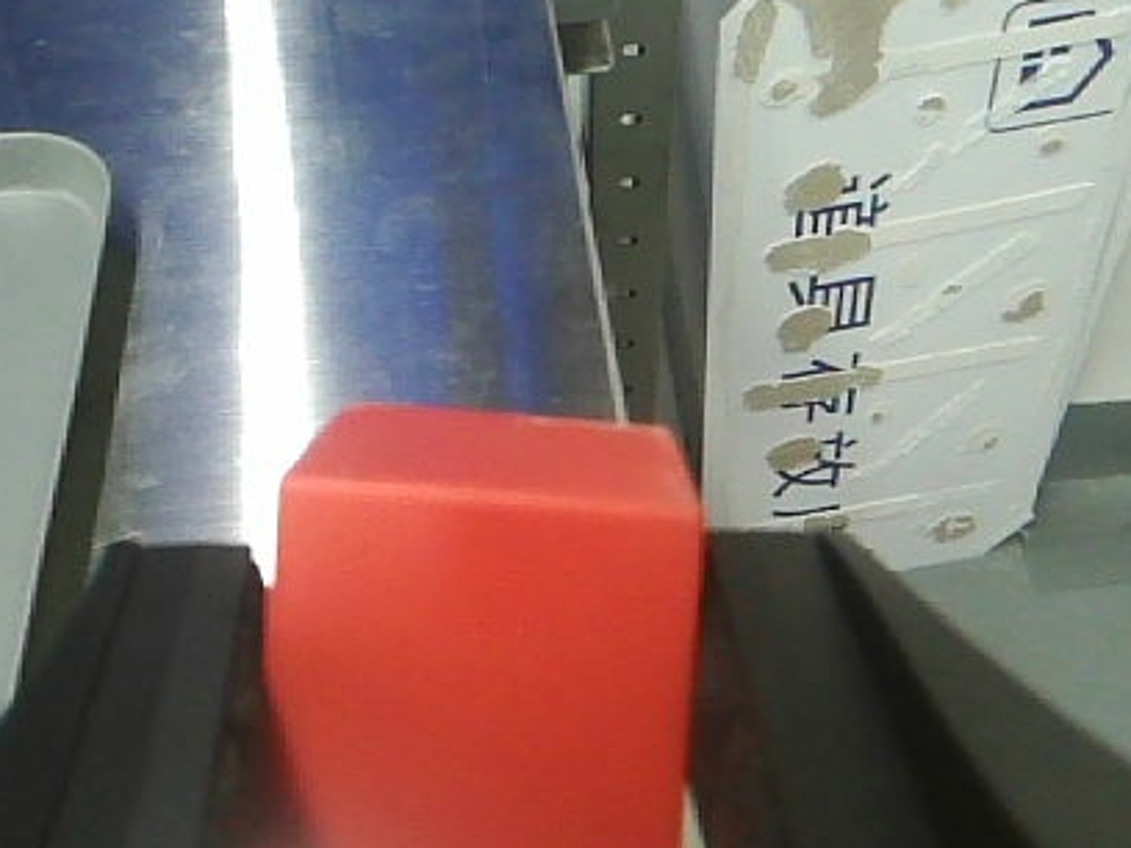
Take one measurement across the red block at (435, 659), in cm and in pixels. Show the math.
Real size ~ 3.0 cm
Edge pixels: (266, 647), (692, 678)
Size in pixels = sqrt((692 - 266)**2 + (678 - 647)**2) = 427 px
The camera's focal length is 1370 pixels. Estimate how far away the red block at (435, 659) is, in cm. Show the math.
Distance from the camera = focal length * real size / size in pixels = 1370 * 3.0 / 427 = 9.6 cm
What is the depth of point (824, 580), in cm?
9.8
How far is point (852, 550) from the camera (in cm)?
9.9
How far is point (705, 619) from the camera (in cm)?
9.9
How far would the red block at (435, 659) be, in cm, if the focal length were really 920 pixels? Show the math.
Distance from the camera = focal length * real size / size in pixels = 920 * 3.0 / 427 = 6.5 cm
